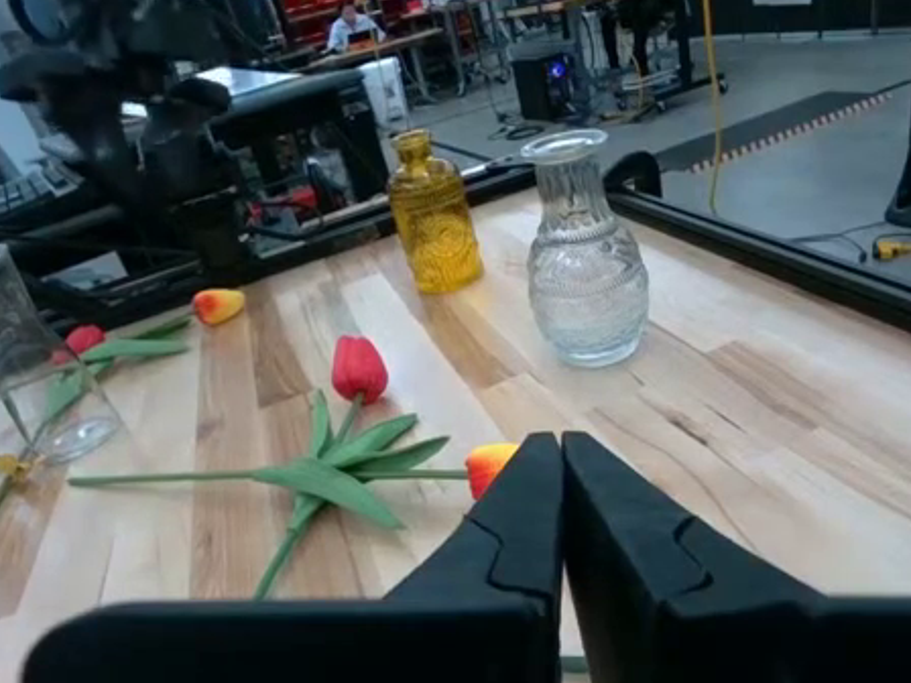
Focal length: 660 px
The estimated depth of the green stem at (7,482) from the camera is 43.4cm.
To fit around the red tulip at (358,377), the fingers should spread 3.3cm.
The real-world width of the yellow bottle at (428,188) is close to 6.1cm.
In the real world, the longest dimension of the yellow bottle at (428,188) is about 13.2cm.
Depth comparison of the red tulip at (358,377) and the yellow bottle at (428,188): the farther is the yellow bottle.
